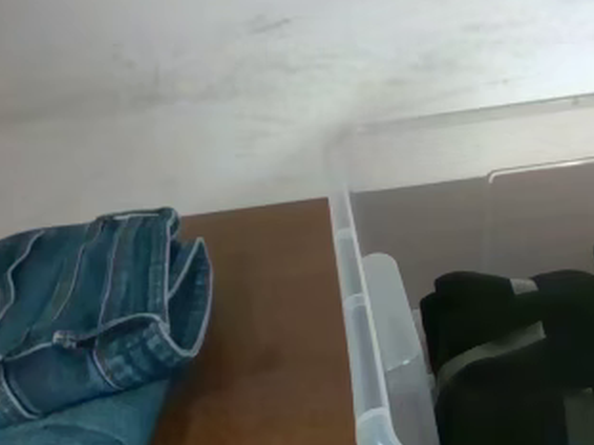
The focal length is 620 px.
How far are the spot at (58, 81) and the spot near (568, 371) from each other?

They're about 50.5 cm apart.

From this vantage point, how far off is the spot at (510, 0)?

The depth is 54.6 cm.

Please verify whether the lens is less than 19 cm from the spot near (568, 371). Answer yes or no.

No.

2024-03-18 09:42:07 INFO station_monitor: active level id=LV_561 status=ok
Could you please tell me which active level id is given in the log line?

The active level id in the log line is LV_561.

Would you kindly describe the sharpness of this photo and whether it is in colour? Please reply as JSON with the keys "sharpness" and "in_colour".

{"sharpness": "somewhat soft", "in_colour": true}

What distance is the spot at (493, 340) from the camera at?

That's 28.9 cm.

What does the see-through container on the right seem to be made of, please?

Clear plastic

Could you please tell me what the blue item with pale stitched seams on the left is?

Folded denim clothing

